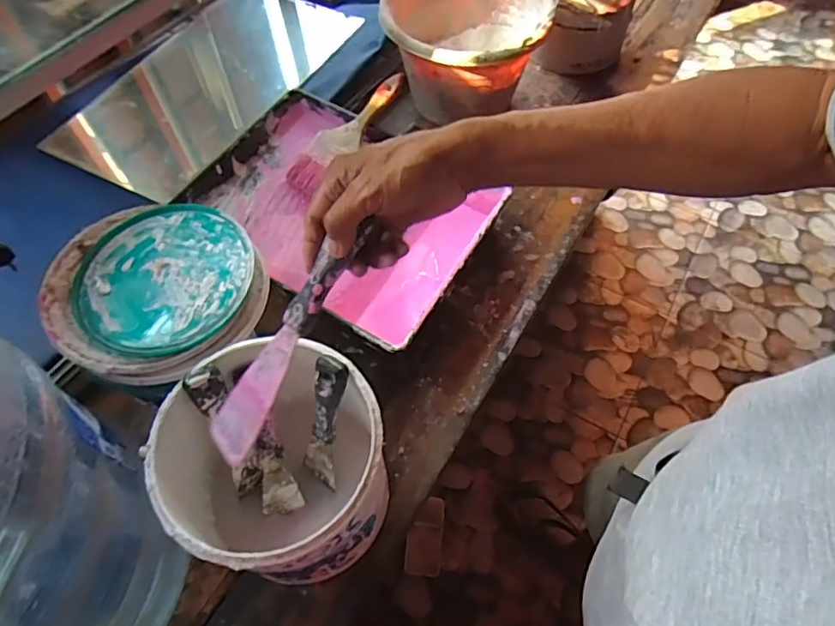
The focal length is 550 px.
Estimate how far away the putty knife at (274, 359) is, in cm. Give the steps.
Edge pixels: (370, 217), (229, 466)
True span across the line of sight ≈ 20.5 cm
Span in the image = √((370 − 229)² + (466 − 217)²) = 286 px
Distance = focal length × true span ÷ span in the image = 550 × 20.5 ÷ 286 = 39.4 cm
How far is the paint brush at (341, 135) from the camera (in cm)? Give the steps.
Edge pixels: (402, 73), (292, 189)
True span across the line of sight ≈ 21.6 cm
Span in the image = √((402 − 292)² + (189 − 73)²) = 160 px
Distance = focal length × true span ÷ span in the image = 550 × 21.6 ÷ 160 = 74.2 cm
